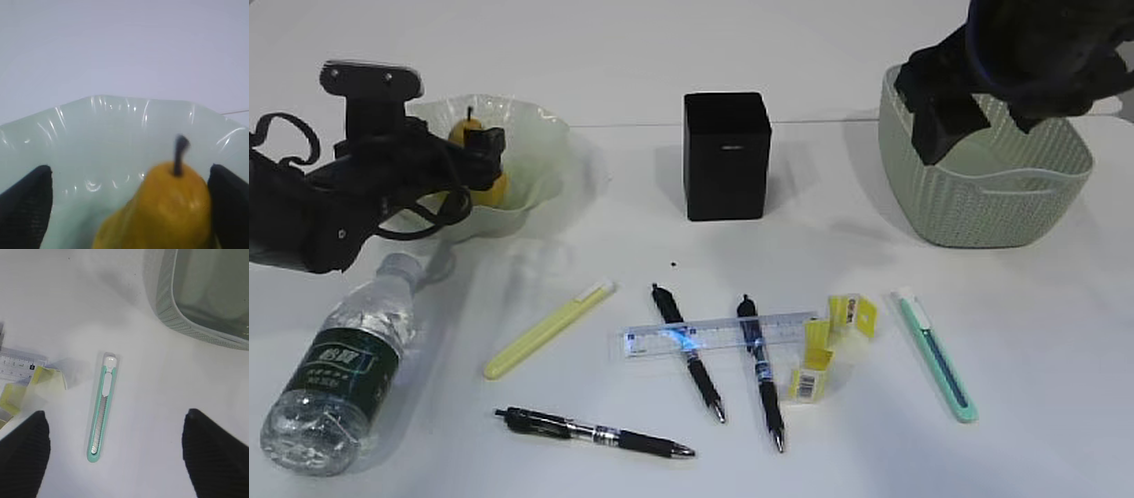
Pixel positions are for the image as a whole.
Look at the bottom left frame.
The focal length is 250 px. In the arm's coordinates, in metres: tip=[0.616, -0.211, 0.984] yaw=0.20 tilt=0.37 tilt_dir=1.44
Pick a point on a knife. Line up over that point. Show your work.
Knife: at (102, 407)
Where the gripper would land: (92, 373)
Offset right in the picture: about 0.011 m
Offset up in the picture: about -0.041 m
Picture right, in the arm's axes = (cos(yaw), sin(yaw)) = (cos(0.20), sin(0.20)) = (0.980, 0.199)
Picture up, in the arm's axes = (-sin(yaw), cos(yaw)) = (-0.199, 0.980)
Move = offset right * picture right + offset up * picture up = 0.011 * (0.980, 0.199) + (-0.041) * (-0.199, 0.980) = (0.019, -0.038) m
Goal = tip + move = (0.616, -0.211) + (0.019, -0.038) = (0.635, -0.249) m
Distance to move = sqrt(0.019^2 + (-0.038)^2) = 0.042 m
Lined up to begin with (within 0.02 m)? 0.042 >= 0.02, so no
